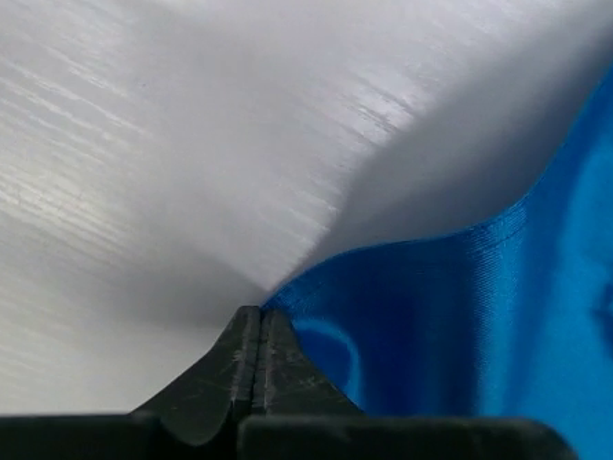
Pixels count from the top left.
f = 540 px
<question>How far does the camera sit from pixel (x=2, y=244)?</question>
<answer>about 134 mm</answer>
<question>How far does the camera sit from pixel (x=194, y=51)?</question>
<answer>about 127 mm</answer>
<question>How far does the camera sit from pixel (x=211, y=106)?</question>
<answer>about 131 mm</answer>
<question>How far does the camera sit from pixel (x=3, y=353)?</question>
<answer>about 143 mm</answer>
<question>How far does the camera sit from pixel (x=332, y=175)?</question>
<answer>about 141 mm</answer>
<question>How far does the camera sit from pixel (x=298, y=161)?</question>
<answer>about 139 mm</answer>
<question>From the camera, how far is pixel (x=277, y=48)?</question>
<answer>about 129 mm</answer>
